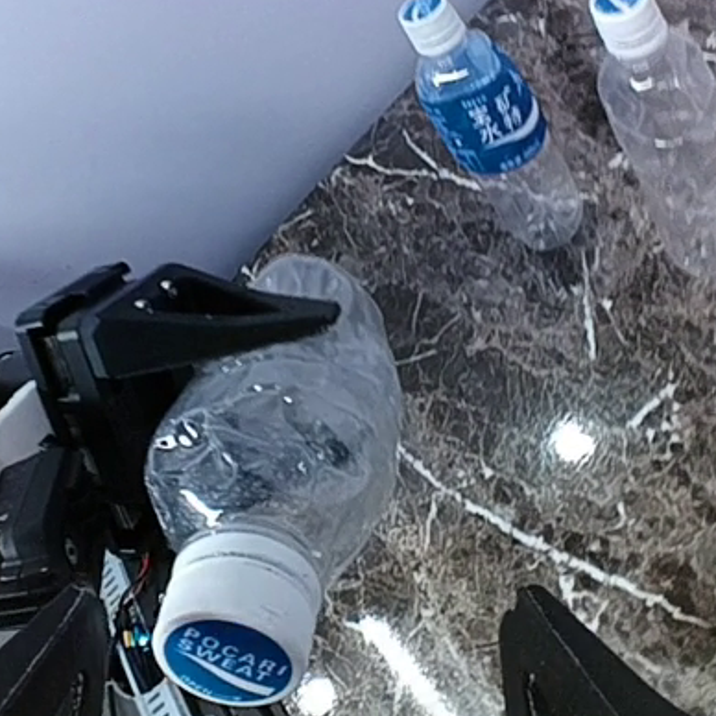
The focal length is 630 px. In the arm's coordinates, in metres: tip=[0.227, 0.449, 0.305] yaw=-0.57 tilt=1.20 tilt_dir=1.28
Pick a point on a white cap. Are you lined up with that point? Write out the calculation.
White cap: at (235, 628)
Where the gripper would land, going straight down: (613, 662)
Error right in the image ≈ -0.016 m
Error up in the image ≈ 0.001 m
Image right, in the arm's axes = (cos(yaw), sin(yaw)) = (cos(-0.57), sin(-0.57)) = (0.842, -0.540)
Image up, in the arm's axes = (-sin(yaw), cos(yaw)) = (0.540, 0.842)
Move = error right * image right + error up * image up = -0.016 * (0.842, -0.540) + 0.001 * (0.540, 0.842) = (-0.013, 0.009) m
Goal = tip + move = (0.227, 0.449) + (-0.013, 0.009) = (0.214, 0.458) m
Distance to move = sqrt((-0.013)^2 + 0.009^2) = 0.016 m
Lined up (within 0.02 m)? 0.016 < 0.02, so yes
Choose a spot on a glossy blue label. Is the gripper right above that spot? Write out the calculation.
Glossy blue label: at (218, 659)
Where the gripper would land, going straight down: (613, 662)
Error right in the image ≈ -0.023 m
Error up in the image ≈ -0.005 m
Image right, in the arm's axes = (cos(yaw), sin(yaw)) = (cos(-0.57), sin(-0.57)) = (0.842, -0.540)
Image up, in the arm's axes = (-sin(yaw), cos(yaw)) = (0.540, 0.842)
Move = error right * image right + error up * image up = -0.023 * (0.842, -0.540) + (-0.005) * (0.540, 0.842) = (-0.022, 0.008) m
Goal = tip + move = (0.227, 0.449) + (-0.022, 0.008) = (0.205, 0.457) m
Distance to move = sqrt((-0.022)^2 + 0.008^2) = 0.023 m
Lined up (within 0.02 m)? 0.023 >= 0.02, so no
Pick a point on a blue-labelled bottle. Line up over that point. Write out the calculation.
Blue-labelled bottle: at (480, 106)
Where the gripper would land, going straight down: (613, 662)
Error right in the image ≈ 0.027 m (measured parallel to the ground, though from here the point appears left of the landing spot)
Error up in the image ≈ 0.281 m
Image right, in the arm's axes = (cos(yaw), sin(yaw)) = (cos(-0.57), sin(-0.57)) = (0.842, -0.540)
Image up, in the arm's axes = (-sin(yaw), cos(yaw)) = (0.540, 0.842)
Move = error right * image right + error up * image up = 0.027 * (0.842, -0.540) + 0.281 * (0.540, 0.842) = (0.174, 0.222) m
Goal = tip + move = (0.227, 0.449) + (0.174, 0.222) = (0.401, 0.671) m
Distance to move = sqrt(0.174^2 + 0.222^2) = 0.282 m
Lined up before the move (within 0.02 m)? 0.282 >= 0.02, so no
